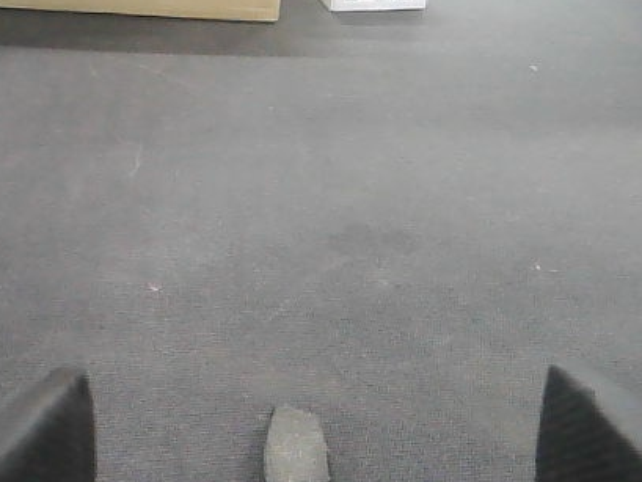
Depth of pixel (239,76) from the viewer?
Around 32.7 inches.
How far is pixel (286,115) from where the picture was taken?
Around 29.8 inches.
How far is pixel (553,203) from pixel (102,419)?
Around 16.0 inches.
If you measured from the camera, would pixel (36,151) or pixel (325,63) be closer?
Pixel (36,151).
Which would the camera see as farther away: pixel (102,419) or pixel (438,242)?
Pixel (438,242).
